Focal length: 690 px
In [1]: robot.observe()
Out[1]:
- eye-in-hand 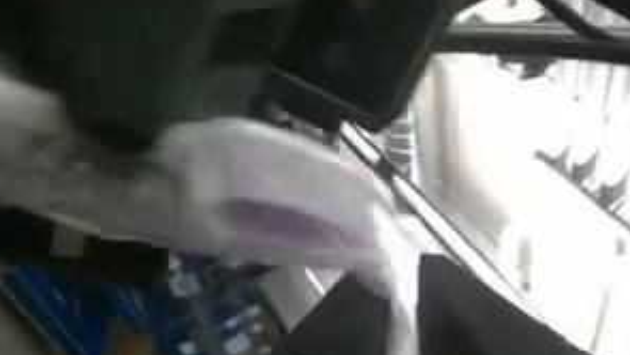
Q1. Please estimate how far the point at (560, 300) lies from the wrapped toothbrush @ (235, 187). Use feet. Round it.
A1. 11 ft

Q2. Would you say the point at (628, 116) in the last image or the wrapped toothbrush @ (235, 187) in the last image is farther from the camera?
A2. the point at (628, 116) in the last image

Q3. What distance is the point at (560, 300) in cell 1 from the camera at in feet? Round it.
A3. 11 ft

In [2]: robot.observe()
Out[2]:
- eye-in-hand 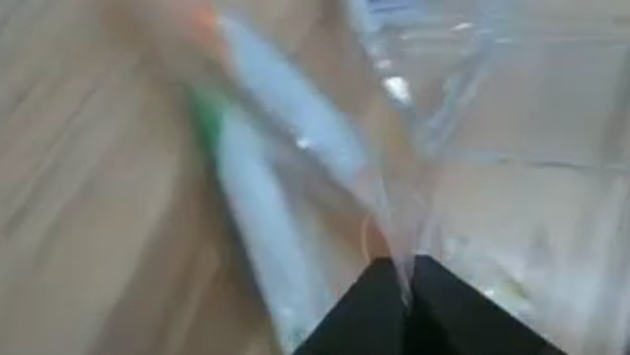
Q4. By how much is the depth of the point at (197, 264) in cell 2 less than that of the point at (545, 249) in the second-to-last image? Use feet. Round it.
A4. 10 ft

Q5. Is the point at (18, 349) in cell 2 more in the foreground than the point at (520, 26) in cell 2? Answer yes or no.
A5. yes

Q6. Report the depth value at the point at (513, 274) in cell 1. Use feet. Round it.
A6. 11 ft

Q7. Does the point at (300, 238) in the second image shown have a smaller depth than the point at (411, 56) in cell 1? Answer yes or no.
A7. yes

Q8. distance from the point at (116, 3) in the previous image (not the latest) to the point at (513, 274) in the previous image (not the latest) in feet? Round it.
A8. 12 ft

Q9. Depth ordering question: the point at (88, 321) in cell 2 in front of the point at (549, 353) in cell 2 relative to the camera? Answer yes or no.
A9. no

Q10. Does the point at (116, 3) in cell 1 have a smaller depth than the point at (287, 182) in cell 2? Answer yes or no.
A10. yes

